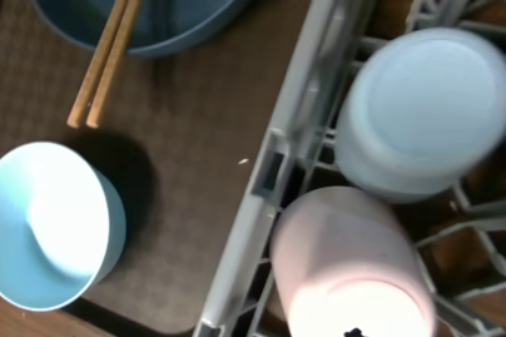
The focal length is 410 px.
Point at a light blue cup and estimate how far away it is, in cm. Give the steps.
Position in the image: (426, 105)
Opposite edges: (368, 59), (474, 166)
Span in pixels = √((474 − 368)² + (166 − 59)²) = 151 px
Actual span ≈ 5.6 cm
Depth = focal length × actual span / span in pixels = 410 × 5.6 / 151 = 15.2 cm
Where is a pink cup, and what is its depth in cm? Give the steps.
Position in the image: (351, 268)
Opposite edges: (282, 302), (419, 262)
Span in pixels = √((419 − 282)² + (302 − 262)²) = 143 px
Actual span ≈ 6.2 cm
Depth = focal length × actual span / span in pixels = 410 × 6.2 / 143 = 17.8 cm
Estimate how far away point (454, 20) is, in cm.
23.4
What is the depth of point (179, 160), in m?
0.30
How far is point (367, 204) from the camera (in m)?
0.20
